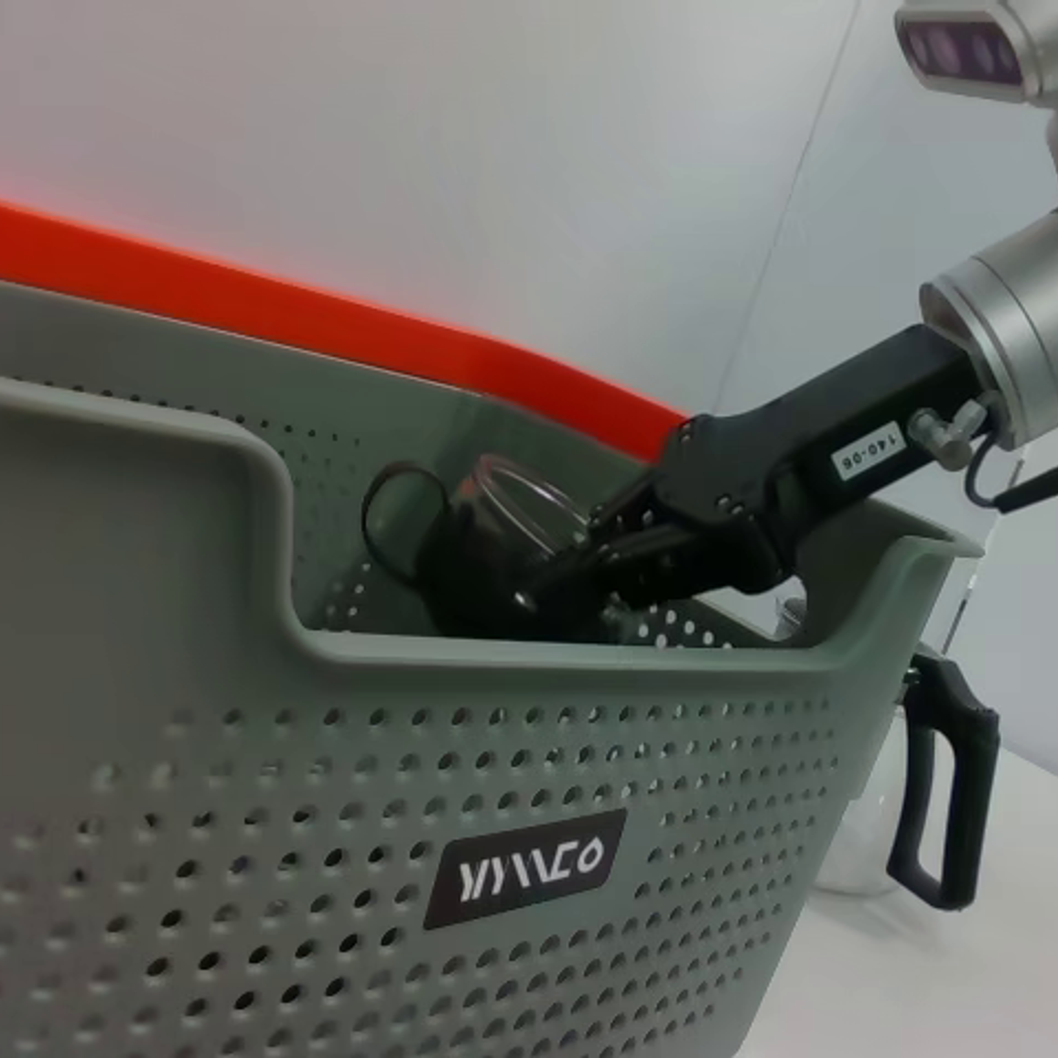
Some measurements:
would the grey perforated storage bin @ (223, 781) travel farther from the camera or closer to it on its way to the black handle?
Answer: farther
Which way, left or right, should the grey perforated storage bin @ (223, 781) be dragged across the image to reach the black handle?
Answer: right
